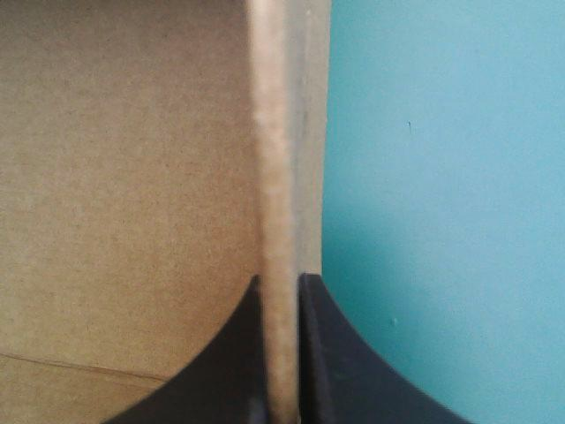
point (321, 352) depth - 8 cm
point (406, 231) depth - 37 cm
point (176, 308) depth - 18 cm
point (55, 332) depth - 19 cm
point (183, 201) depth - 17 cm
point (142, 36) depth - 16 cm
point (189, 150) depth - 17 cm
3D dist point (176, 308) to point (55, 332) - 6 cm
